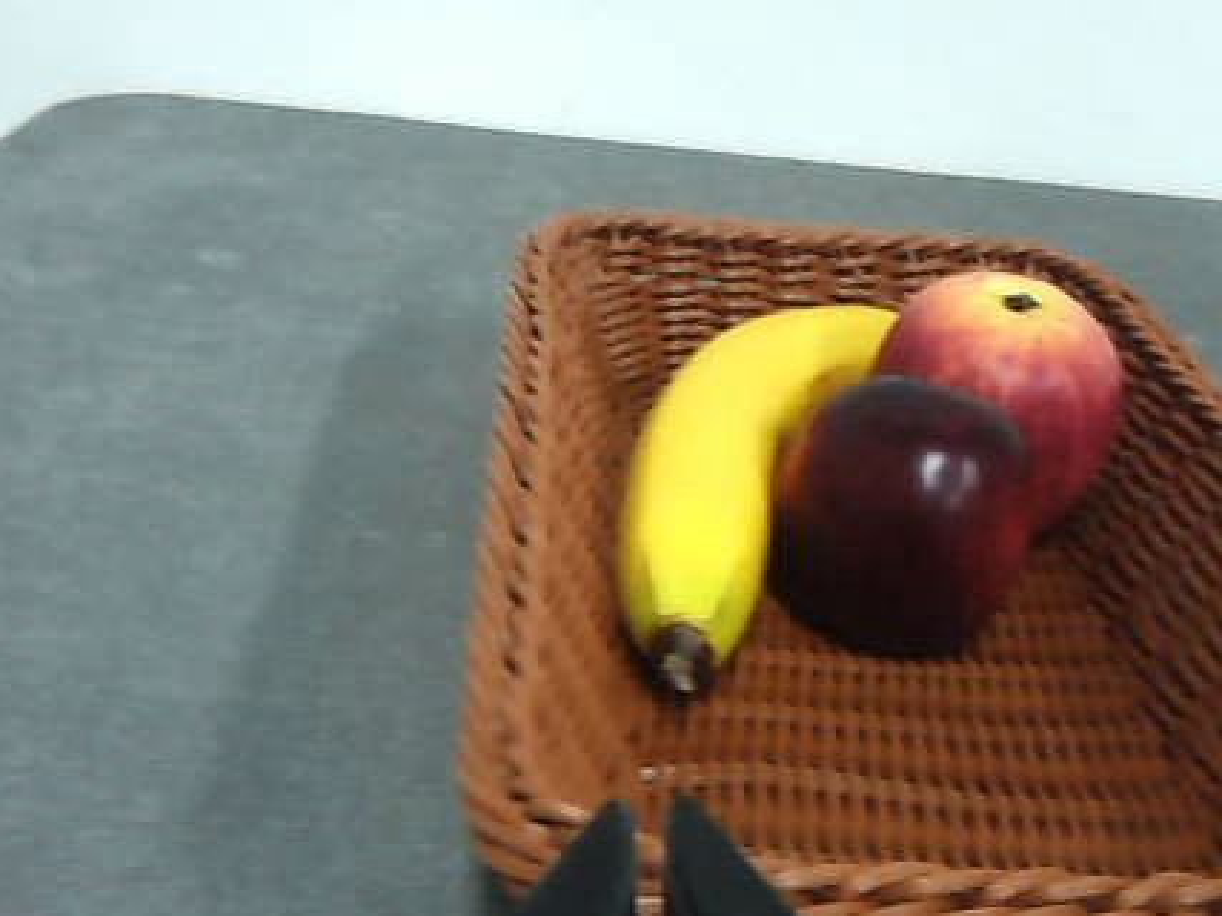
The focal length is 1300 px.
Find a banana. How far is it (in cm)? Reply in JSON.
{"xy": [696, 496], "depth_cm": 30.5}
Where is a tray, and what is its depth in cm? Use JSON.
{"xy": [1211, 794], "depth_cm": 28.8}
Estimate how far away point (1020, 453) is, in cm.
30.9
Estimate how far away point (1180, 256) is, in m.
0.633
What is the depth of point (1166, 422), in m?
0.354
